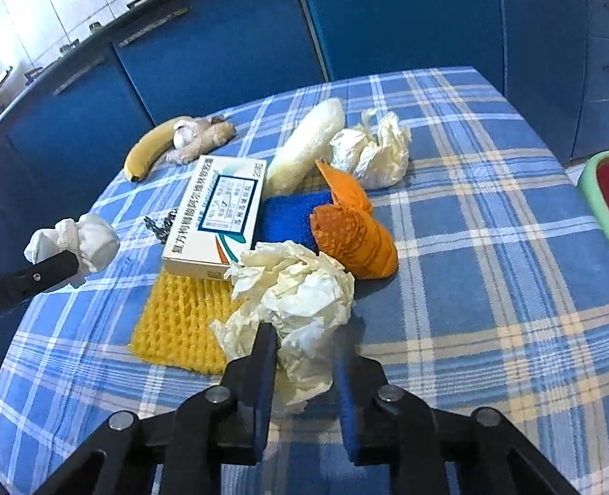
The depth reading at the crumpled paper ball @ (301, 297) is 4.5 inches.
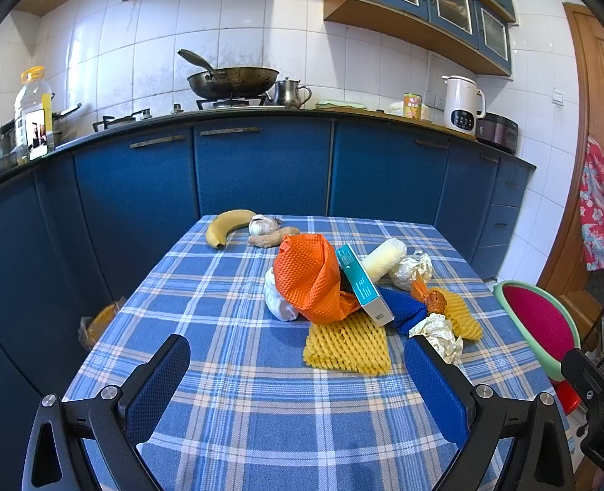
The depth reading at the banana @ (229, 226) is 18.6 inches.
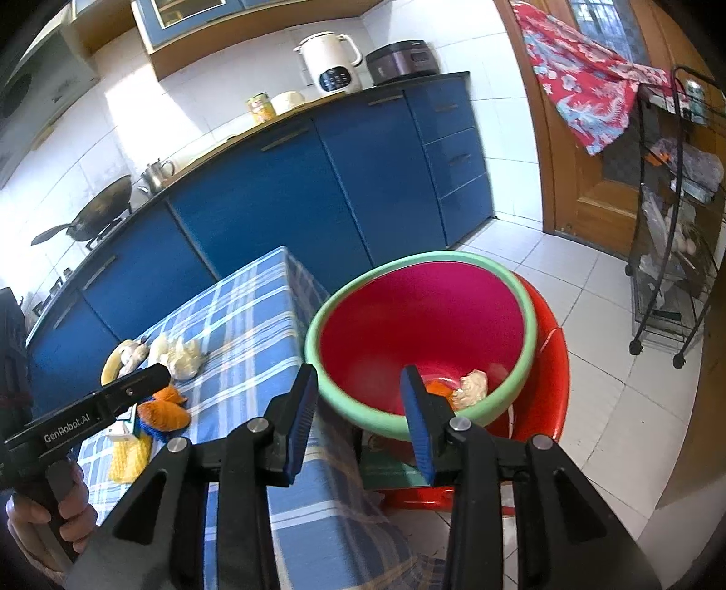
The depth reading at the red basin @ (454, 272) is 13.9 inches.
